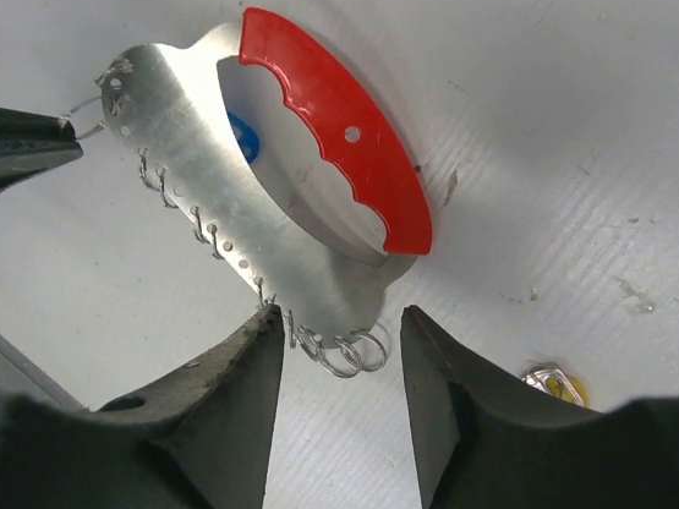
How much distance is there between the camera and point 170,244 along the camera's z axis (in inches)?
9.99

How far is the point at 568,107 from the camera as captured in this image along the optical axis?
18.0 centimetres

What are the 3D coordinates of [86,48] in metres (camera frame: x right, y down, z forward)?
(-0.132, -0.108, 0.250)

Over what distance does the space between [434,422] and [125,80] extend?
6.40 inches

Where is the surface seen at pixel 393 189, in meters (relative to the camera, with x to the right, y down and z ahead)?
(0.022, -0.027, 0.196)

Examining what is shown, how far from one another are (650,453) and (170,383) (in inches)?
2.93

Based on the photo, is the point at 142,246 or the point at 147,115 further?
the point at 142,246

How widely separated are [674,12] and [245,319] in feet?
0.72

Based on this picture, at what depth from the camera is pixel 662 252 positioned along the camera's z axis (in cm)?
17.8

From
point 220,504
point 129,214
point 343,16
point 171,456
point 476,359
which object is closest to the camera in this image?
point 171,456

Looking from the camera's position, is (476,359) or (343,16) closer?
(476,359)

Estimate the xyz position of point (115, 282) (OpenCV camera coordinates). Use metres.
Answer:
(-0.127, 0.016, 0.271)

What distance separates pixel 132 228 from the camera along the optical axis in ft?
0.85

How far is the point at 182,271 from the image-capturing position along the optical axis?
0.25m

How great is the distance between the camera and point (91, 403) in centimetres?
29.6

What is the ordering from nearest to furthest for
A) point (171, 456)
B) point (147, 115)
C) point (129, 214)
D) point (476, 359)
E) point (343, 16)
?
point (171, 456), point (476, 359), point (147, 115), point (343, 16), point (129, 214)

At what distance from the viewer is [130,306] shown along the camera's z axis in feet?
0.89

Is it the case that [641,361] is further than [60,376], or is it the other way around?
[60,376]

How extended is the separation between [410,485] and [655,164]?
0.18 metres

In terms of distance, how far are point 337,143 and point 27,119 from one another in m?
0.11

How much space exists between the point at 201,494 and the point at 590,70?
0.617ft

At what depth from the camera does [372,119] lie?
0.619 ft

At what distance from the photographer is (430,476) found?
10.1cm
